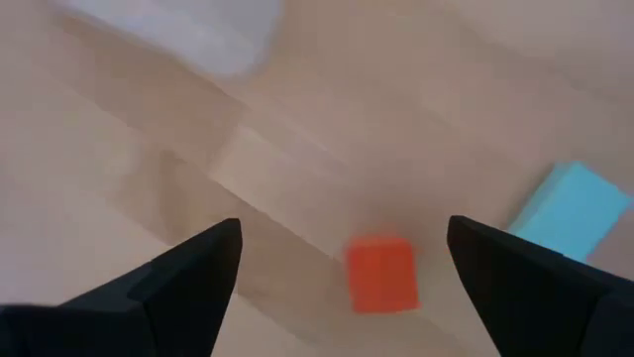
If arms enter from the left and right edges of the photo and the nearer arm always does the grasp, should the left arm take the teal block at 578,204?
no
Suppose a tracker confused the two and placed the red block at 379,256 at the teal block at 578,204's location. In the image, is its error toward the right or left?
right
